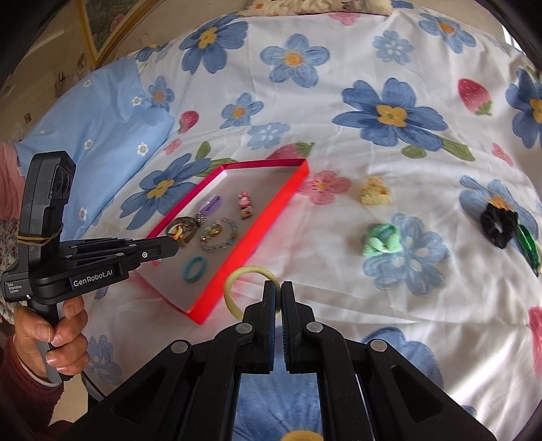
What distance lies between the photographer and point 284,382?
130 mm

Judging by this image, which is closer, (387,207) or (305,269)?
(305,269)

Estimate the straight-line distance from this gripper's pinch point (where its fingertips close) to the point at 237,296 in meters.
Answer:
0.10

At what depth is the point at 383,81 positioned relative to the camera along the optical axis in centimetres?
37.4

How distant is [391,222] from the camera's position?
22.9 centimetres

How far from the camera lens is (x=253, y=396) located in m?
0.13

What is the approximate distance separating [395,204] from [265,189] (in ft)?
0.68

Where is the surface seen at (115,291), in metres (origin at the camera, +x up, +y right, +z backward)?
(-0.091, -0.245, -0.241)

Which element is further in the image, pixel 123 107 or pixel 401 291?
pixel 123 107

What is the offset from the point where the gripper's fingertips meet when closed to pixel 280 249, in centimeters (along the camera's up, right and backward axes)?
(1.6, 0.5, -12.0)

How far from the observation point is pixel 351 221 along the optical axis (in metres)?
0.25

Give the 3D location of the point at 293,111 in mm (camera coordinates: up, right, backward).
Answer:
(325, 49, -495)

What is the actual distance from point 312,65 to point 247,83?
199 mm

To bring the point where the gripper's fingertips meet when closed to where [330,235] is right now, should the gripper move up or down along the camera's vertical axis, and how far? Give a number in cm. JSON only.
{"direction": "up", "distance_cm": 3.3}

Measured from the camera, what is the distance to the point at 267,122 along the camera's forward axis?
509mm

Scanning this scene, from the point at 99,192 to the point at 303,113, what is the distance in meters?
0.69

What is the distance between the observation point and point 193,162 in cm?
51.5

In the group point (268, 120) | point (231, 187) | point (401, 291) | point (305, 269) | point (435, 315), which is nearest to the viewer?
point (435, 315)

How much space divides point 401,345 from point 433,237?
0.14 metres

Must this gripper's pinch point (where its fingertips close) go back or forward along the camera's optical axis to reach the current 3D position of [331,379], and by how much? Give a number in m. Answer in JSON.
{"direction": "back", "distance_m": 0.083}

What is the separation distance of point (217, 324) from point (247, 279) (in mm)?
60

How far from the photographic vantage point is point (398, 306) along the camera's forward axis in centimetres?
16.1

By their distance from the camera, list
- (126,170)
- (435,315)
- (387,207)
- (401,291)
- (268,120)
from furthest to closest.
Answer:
(126,170)
(268,120)
(387,207)
(401,291)
(435,315)

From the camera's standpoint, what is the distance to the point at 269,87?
0.49 m

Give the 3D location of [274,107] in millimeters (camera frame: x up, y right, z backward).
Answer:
(354, 0, -514)

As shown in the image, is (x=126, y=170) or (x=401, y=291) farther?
(x=126, y=170)

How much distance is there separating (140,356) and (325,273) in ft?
0.75
